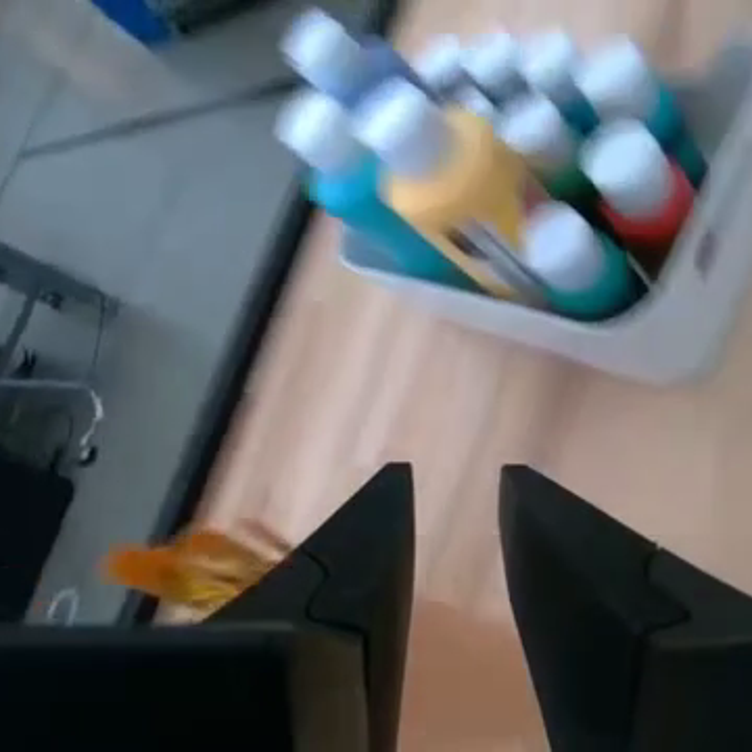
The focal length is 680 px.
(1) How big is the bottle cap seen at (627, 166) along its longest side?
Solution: 3.9 centimeters.
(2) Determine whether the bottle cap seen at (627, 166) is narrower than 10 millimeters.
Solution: No.
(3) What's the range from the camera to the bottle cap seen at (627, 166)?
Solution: 24.9 centimeters.
